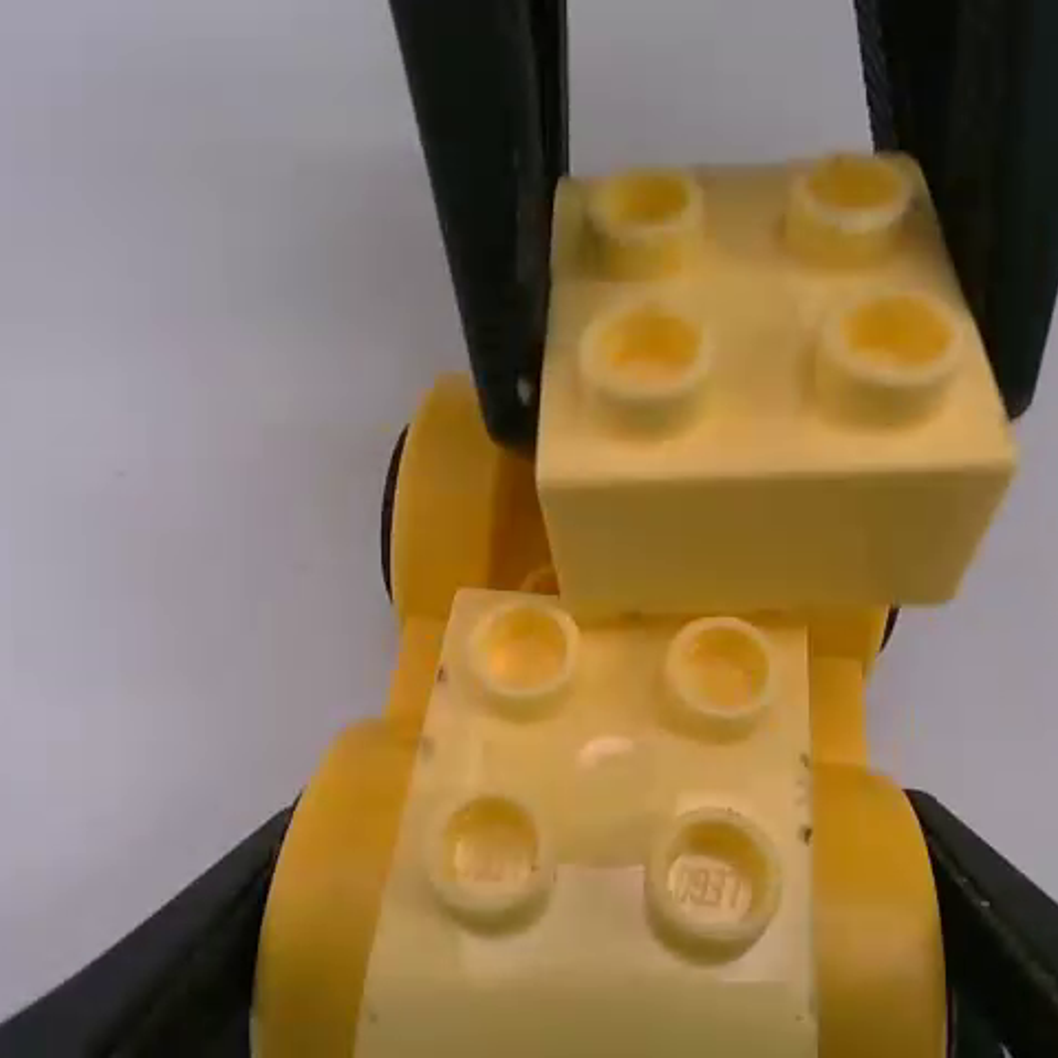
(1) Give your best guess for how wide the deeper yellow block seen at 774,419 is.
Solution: About 1.3 inches.
